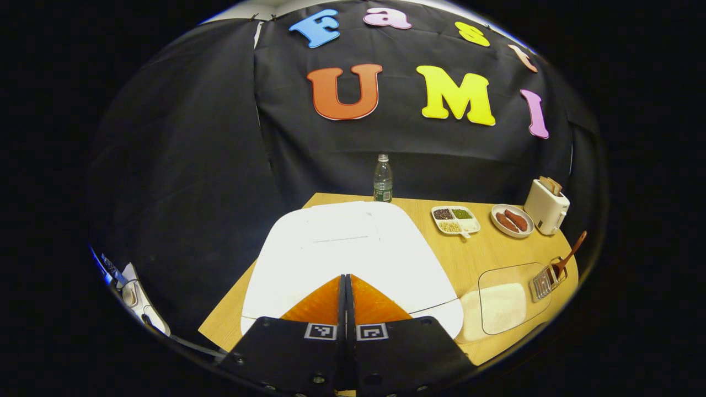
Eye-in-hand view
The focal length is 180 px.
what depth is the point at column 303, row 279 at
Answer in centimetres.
17.0 centimetres
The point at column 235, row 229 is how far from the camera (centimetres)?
68.4 centimetres
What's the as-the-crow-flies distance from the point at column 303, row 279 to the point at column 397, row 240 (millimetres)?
124 millimetres
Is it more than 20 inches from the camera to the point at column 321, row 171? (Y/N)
Y
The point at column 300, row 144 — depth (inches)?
29.3 inches
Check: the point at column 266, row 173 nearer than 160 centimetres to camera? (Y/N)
Y
